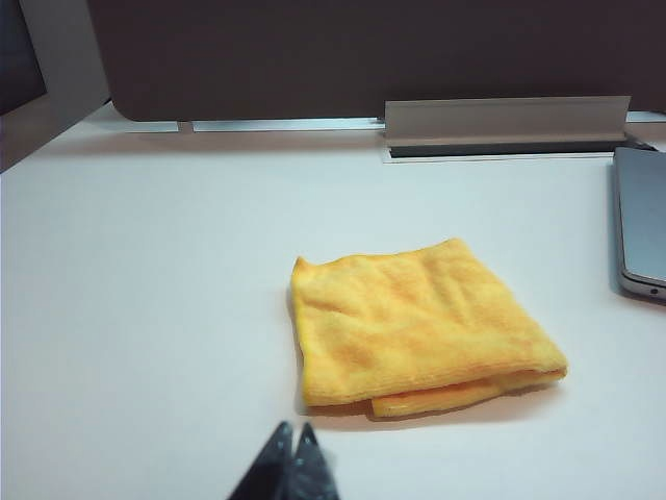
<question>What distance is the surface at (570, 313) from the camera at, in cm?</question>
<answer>36.0cm</answer>
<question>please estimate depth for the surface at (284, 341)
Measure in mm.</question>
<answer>337mm</answer>
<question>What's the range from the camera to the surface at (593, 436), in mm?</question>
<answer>266mm</answer>
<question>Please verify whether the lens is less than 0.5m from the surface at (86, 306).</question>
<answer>yes</answer>
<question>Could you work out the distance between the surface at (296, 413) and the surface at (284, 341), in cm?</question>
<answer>6.4cm</answer>
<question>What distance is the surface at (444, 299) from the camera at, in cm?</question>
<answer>35.1cm</answer>
